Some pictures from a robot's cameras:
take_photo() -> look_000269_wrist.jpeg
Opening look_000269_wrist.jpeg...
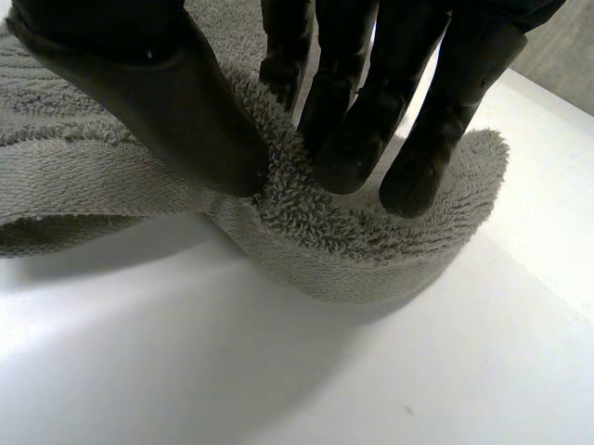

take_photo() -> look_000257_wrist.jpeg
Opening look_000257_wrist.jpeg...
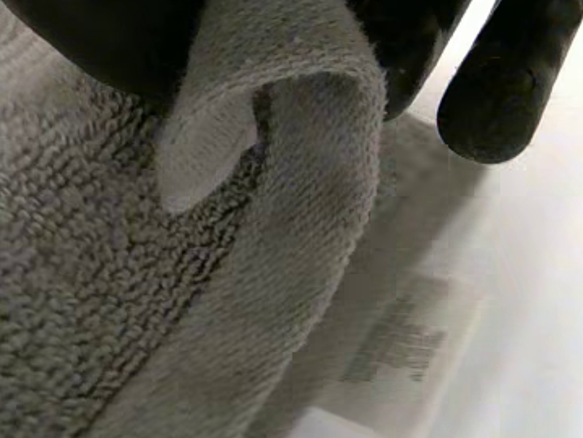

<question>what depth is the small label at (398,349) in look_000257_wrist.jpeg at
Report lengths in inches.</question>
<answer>6.3</answer>
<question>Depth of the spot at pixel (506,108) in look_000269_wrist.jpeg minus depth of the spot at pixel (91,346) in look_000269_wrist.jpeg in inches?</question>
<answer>11.5</answer>
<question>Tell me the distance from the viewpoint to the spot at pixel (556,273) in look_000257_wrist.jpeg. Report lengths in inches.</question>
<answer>7.4</answer>
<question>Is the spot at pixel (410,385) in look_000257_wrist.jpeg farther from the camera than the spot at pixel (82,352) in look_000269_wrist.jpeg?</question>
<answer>yep</answer>
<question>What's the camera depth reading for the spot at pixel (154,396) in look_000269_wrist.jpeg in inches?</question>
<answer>5.1</answer>
